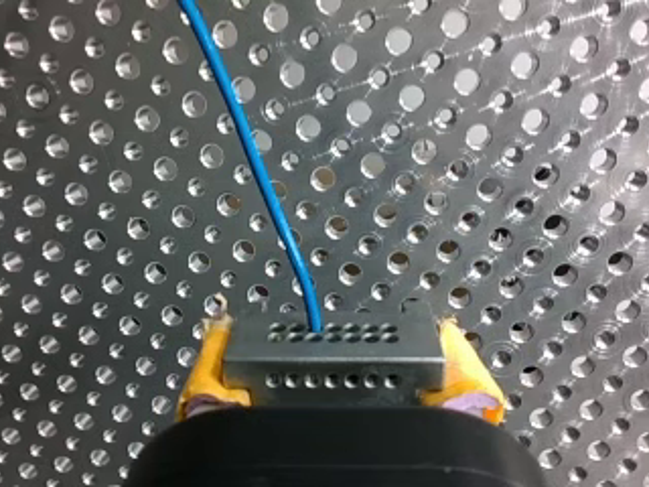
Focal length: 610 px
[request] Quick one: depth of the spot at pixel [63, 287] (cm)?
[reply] 26.5 centimetres
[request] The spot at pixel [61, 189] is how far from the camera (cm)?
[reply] 25.2 centimetres
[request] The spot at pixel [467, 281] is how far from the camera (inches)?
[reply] 9.5 inches
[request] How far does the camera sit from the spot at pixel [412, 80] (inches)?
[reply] 8.8 inches
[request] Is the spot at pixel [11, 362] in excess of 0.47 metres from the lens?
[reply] no
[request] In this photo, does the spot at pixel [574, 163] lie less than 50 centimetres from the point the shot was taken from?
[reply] yes
